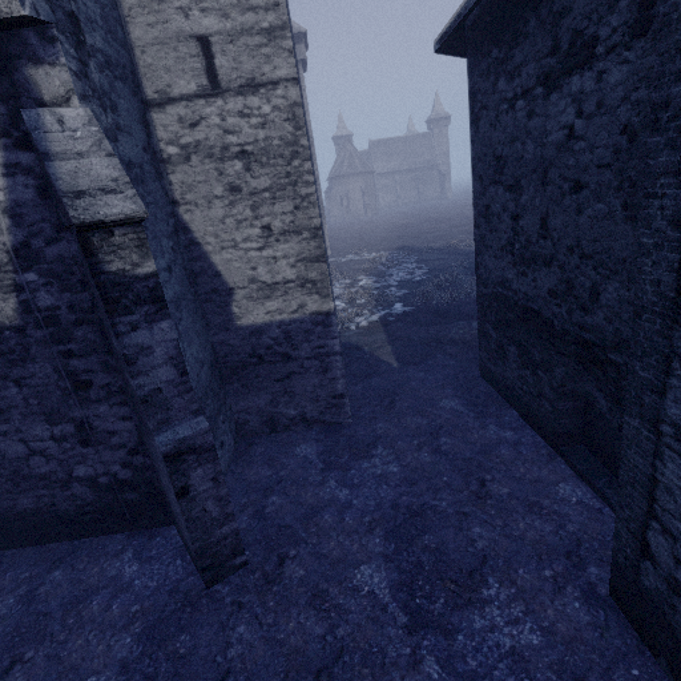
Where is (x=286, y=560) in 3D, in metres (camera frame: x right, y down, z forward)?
(-0.75, 3.09, 5.95)

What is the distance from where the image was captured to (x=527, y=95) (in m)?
6.23

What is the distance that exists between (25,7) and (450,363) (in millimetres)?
10122

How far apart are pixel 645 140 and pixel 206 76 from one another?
6.35 meters

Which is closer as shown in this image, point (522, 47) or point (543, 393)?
point (522, 47)

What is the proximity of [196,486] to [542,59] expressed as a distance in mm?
7158

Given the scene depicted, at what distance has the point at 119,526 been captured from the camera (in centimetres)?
694

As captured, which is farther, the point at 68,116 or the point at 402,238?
the point at 402,238

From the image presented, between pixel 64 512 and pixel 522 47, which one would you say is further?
pixel 64 512

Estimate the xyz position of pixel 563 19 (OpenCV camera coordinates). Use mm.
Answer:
(2675, -3850, 5134)

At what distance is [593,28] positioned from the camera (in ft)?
15.2

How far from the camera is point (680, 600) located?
3655 millimetres

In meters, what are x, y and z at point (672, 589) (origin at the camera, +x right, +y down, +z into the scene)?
(2.94, 2.21, 3.74)

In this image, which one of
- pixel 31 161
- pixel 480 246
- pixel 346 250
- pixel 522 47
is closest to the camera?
pixel 31 161

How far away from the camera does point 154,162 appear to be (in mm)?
7021

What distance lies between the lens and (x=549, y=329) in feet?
21.9

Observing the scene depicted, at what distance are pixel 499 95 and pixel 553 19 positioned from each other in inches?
71.5

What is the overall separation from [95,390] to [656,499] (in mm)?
6829

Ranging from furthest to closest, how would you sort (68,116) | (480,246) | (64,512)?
(480,246)
(64,512)
(68,116)

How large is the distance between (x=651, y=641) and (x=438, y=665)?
6.88ft

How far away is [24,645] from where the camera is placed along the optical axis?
5.30 m

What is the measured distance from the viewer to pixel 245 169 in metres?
7.50

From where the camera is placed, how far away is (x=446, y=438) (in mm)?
8162
